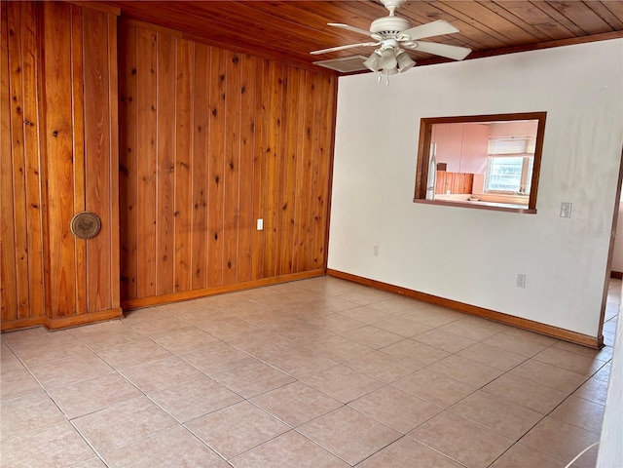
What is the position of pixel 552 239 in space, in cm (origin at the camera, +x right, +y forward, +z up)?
(197, 373, -4)

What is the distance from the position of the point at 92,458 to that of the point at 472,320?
322 centimetres

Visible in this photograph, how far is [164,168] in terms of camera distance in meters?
3.98

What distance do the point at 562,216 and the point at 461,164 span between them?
10.7 ft

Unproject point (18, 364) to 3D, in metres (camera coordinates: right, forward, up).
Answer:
(-1.78, 2.77, -0.79)

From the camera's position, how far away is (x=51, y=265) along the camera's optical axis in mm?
3305

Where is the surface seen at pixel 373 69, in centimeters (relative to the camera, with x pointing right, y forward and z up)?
(39, 291, 105)

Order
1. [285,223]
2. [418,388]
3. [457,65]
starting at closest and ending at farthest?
[418,388] < [457,65] < [285,223]

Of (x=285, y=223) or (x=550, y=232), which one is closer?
(x=550, y=232)

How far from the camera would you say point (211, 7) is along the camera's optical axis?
3.23 metres

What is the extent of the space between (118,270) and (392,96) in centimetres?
316

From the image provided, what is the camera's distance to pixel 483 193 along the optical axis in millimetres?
8062

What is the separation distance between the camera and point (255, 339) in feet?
11.0

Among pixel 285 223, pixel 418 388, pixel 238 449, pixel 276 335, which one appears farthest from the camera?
pixel 285 223

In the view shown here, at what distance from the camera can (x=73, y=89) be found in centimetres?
324

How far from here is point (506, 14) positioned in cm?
308

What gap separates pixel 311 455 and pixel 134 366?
4.49 feet

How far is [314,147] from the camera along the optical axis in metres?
5.21

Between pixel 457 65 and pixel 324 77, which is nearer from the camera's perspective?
pixel 457 65

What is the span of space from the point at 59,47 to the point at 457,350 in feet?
11.6

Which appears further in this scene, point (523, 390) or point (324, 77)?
point (324, 77)

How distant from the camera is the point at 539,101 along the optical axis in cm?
374

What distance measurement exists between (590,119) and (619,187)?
1.84 ft
